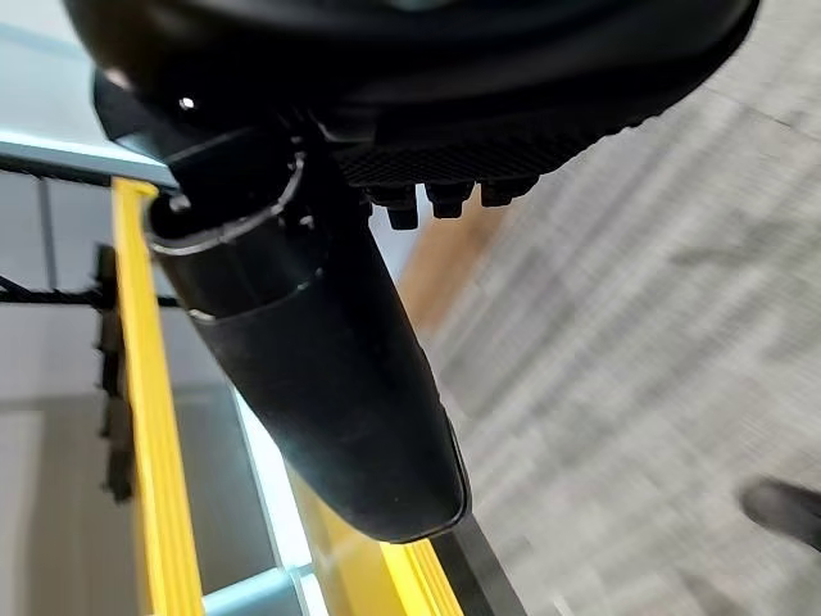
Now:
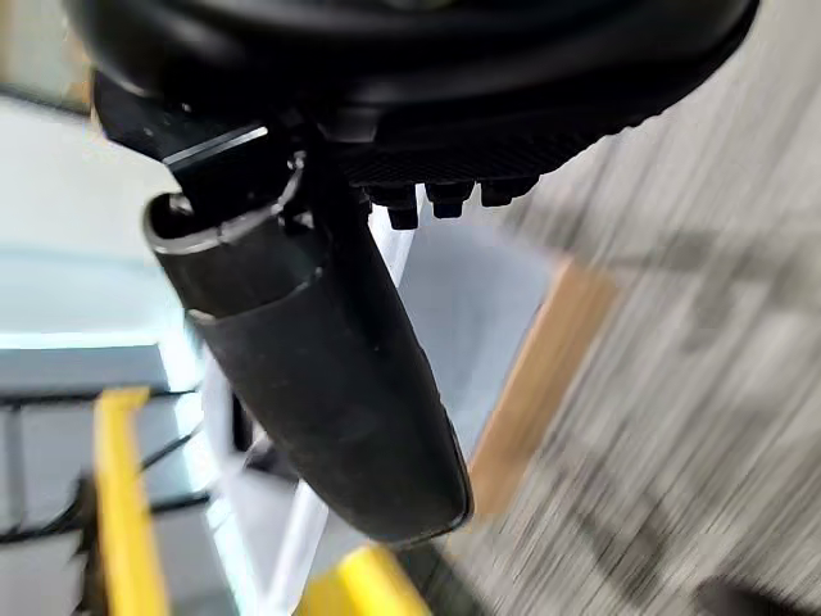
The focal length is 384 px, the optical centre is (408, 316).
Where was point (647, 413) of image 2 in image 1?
[524, 252]
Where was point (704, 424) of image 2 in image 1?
[558, 261]
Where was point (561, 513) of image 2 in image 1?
[450, 327]
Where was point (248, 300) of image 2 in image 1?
on the gripper
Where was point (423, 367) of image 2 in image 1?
on the gripper
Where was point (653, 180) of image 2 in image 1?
hidden
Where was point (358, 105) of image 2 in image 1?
on the gripper
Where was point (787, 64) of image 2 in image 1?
out of view
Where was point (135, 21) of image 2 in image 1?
on the gripper
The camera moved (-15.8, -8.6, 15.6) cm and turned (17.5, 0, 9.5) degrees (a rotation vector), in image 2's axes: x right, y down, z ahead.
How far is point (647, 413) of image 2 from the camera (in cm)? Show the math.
Same point in image 1: (524, 252)
Lens distortion: small
Corrected for the turn = (524, 252) rotated by (-17.5, 0, -9.5) degrees = (520, 352)
Disparity in x = 520 − 647 = -127 px
Pixels from centre = 520 − 408 = 112 px
Depth = (focal length × move right − pixels from centre × move ahead) / disparity = (384 × (-15.8) − 112 × 15.6) / (-127) = (-6067.2 − 1747.2) / (-127) = -7814.4 / (-127) = 61.5 cm
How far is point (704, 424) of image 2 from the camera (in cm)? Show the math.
Same point in image 1: (558, 261)
Lens distortion: small
Corrected for the turn = (558, 261) rotated by (-17.5, 0, -9.5) degrees = (556, 355)
Disparity in x = 556 − 704 = -148 px
Pixels from centre = 556 − 408 = 148 px
Depth = (focal length × move right − pixels from centre × move ahead) / disparity = (384 × (-15.8) − 148 × 15.6) / (-148) = (-6067.2 − 2308.8) / (-148) = -8376 / (-148) = 56.6 cm
